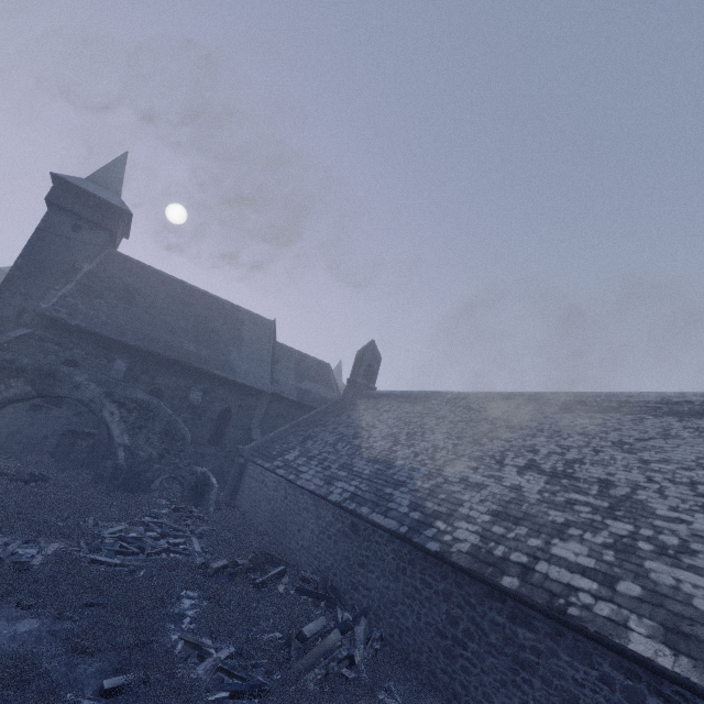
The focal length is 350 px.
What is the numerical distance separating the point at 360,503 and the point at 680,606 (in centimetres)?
794

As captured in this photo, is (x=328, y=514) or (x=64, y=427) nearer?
(x=328, y=514)

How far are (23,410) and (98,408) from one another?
5.43 m

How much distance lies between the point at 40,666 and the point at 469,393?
1659 cm

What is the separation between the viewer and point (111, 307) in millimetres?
21000

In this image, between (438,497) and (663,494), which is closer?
(663,494)

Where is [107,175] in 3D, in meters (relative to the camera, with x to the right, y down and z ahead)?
(-16.48, -11.89, 23.70)

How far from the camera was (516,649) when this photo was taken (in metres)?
6.60

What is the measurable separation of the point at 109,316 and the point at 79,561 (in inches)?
617

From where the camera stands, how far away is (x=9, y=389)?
14.4 m

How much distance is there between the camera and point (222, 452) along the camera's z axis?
74.3 feet

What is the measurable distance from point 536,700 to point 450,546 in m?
2.88

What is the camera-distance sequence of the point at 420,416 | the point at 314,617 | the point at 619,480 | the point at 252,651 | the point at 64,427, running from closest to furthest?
1. the point at 252,651
2. the point at 619,480
3. the point at 314,617
4. the point at 420,416
5. the point at 64,427

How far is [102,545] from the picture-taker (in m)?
10.3

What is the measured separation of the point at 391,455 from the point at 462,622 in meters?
6.85

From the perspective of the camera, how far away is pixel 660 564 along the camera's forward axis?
20.8ft

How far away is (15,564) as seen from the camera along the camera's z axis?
7.98m

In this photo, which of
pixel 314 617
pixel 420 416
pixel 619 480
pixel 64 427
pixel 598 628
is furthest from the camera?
pixel 64 427

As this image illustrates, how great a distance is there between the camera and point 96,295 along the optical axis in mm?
20875

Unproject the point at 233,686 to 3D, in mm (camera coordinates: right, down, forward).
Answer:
(-2064, 5847, 6145)

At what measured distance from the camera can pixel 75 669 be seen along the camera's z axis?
19.0ft

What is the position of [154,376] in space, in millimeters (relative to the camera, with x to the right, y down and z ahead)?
(-11753, 1473, 20953)

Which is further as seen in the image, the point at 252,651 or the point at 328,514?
the point at 328,514
